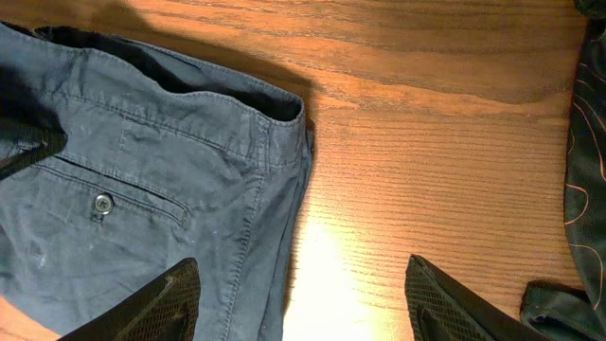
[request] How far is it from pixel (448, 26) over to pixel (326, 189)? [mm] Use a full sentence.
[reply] The estimated distance from pixel (326, 189) to pixel (448, 26) is 156 mm.
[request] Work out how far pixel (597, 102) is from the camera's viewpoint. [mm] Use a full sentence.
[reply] Seen from the camera, pixel (597, 102) lies at a depth of 218 mm.
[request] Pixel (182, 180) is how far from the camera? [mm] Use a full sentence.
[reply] Measured from the camera, pixel (182, 180) is 252 mm away.
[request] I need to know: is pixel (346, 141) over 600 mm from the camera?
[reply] no
